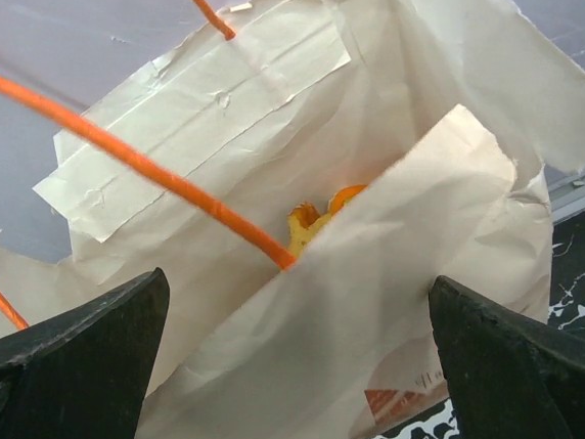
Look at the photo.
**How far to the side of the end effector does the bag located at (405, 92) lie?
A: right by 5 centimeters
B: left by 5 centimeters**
A

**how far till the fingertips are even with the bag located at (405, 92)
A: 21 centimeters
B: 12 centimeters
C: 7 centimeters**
B

